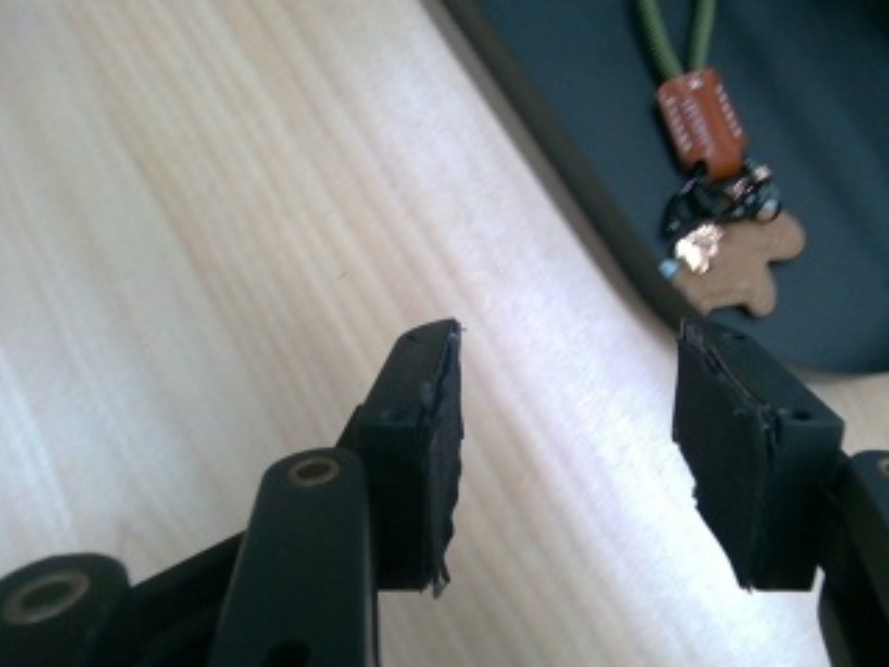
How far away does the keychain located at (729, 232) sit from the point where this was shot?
22.0 centimetres

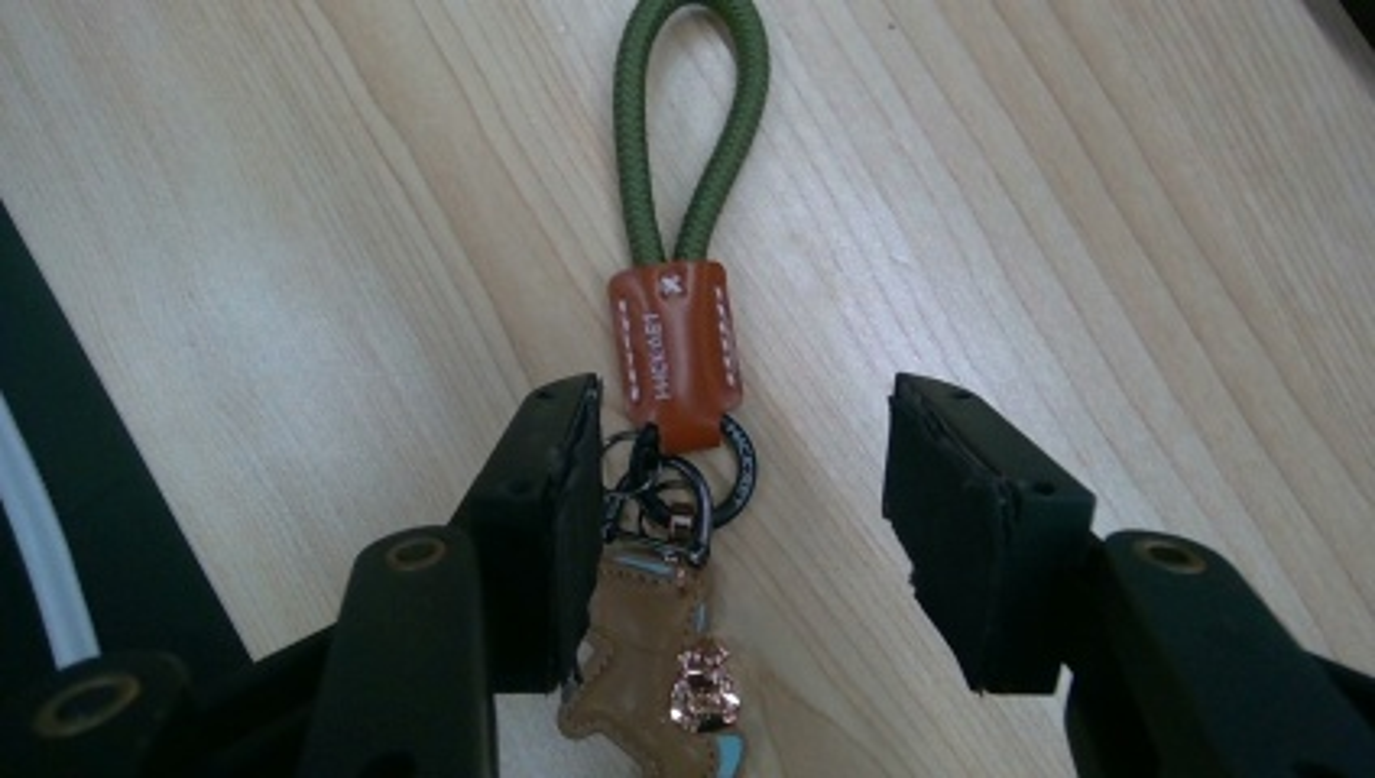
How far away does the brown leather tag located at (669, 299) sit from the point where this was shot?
14.7 centimetres

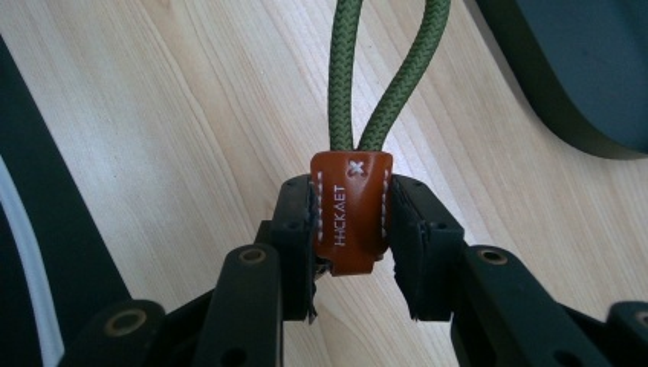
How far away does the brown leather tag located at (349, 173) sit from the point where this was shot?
8.8 centimetres

